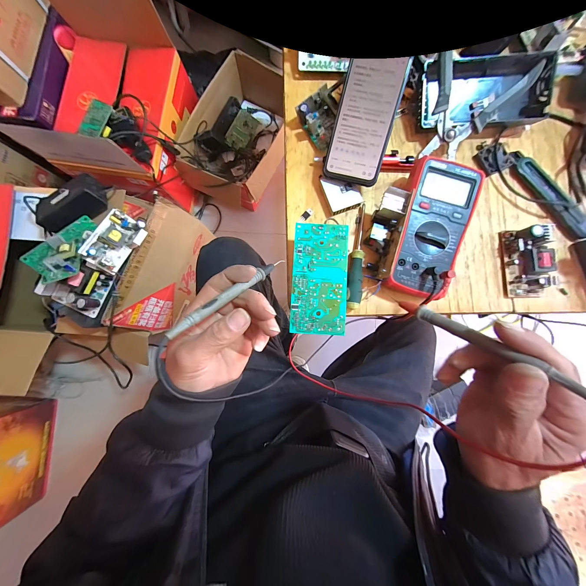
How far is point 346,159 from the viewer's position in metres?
0.357

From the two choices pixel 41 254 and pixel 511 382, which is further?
pixel 41 254

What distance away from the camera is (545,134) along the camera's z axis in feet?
1.292

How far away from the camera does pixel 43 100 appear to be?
2.172 ft

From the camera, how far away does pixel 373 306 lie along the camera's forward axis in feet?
1.230

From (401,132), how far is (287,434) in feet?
1.681

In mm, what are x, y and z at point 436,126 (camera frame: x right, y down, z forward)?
(207, -241, 370)

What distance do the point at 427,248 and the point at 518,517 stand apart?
0.901 feet

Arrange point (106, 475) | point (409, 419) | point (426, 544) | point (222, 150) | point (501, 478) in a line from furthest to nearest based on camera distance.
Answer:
point (222, 150)
point (409, 419)
point (426, 544)
point (106, 475)
point (501, 478)

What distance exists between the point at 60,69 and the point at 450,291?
1.094m

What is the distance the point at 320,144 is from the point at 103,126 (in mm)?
580

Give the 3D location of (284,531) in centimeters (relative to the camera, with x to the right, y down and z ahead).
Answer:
(-0.7, 20.8, 22.3)

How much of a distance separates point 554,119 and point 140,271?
0.805 meters

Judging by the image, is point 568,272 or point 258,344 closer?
point 258,344

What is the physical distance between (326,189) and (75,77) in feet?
2.869

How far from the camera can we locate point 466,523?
0.769ft

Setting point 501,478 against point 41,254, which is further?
point 41,254

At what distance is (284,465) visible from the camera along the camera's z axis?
30.3 centimetres

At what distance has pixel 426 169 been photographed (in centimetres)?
33.9

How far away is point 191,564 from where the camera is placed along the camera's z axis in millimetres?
206

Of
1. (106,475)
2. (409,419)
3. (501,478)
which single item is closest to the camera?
(501,478)

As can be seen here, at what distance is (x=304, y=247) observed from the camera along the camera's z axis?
34.2 centimetres

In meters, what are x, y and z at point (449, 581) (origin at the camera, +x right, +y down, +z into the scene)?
(0.137, 0.252, 0.224)
